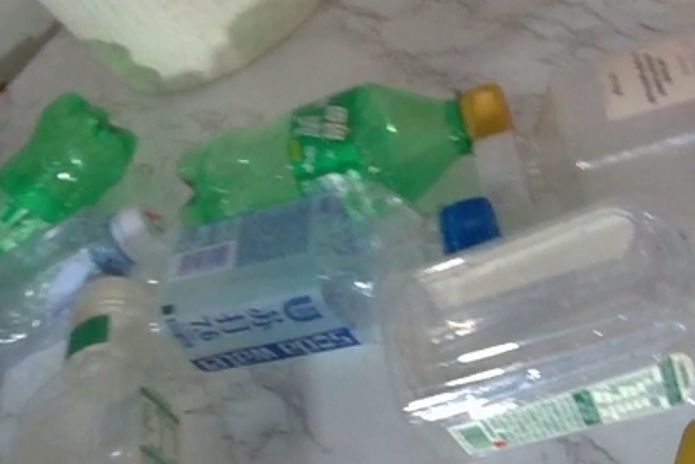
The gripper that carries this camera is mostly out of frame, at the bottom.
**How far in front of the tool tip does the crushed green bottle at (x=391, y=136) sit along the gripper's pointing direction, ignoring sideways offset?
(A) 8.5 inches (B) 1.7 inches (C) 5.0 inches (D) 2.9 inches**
A

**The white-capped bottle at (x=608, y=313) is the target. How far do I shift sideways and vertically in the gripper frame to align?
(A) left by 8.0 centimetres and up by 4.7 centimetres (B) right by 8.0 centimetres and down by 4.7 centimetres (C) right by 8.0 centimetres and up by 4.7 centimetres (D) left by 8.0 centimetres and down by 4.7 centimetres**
B

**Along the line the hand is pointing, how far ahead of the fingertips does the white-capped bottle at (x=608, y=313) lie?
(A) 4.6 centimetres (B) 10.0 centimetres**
B

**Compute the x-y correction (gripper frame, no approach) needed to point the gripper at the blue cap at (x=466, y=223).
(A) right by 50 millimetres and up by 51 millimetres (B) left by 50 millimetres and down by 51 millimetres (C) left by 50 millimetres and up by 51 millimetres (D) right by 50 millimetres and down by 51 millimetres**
D

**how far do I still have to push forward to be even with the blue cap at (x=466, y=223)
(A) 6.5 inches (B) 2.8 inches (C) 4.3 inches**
A

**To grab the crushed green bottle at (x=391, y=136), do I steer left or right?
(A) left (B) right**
B

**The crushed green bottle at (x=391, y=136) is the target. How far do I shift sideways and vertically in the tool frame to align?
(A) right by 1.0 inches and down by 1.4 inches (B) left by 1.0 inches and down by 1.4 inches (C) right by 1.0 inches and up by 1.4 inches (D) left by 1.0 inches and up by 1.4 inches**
A

